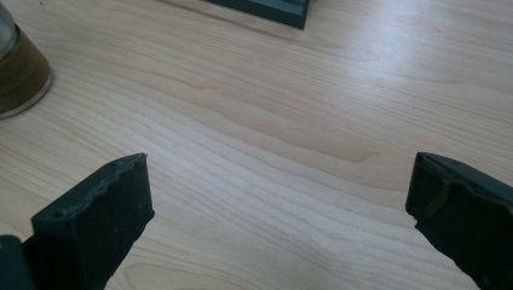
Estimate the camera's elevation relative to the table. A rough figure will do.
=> It's 6 inches up.
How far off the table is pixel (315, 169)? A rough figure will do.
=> It's 0 inches up.
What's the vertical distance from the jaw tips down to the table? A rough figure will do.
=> The drop is 2 inches.
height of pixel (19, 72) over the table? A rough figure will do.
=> Its height is 1 inch.
